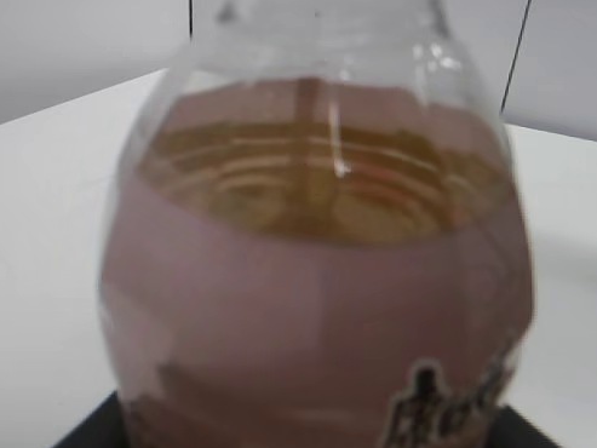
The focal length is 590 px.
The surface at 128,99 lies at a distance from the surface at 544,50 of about 40.8 centimetres.
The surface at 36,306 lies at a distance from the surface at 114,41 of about 43.9 centimetres.
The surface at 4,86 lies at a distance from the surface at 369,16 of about 36.3 centimetres.
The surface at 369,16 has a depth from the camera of 59.2 centimetres.
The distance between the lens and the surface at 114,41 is 66.8 centimetres.
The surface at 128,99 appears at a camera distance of 61.0 centimetres.
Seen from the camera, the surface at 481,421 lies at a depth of 9.2 centimetres.
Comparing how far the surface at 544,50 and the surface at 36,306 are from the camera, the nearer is the surface at 36,306.
